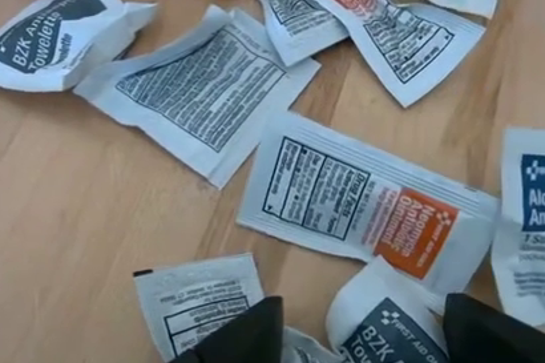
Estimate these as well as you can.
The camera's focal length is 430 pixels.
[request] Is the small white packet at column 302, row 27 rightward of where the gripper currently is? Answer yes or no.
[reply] no
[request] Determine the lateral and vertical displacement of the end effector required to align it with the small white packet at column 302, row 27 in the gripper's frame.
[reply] left by 17 millimeters / up by 70 millimeters
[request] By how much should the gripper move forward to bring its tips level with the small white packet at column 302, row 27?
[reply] 53 millimeters
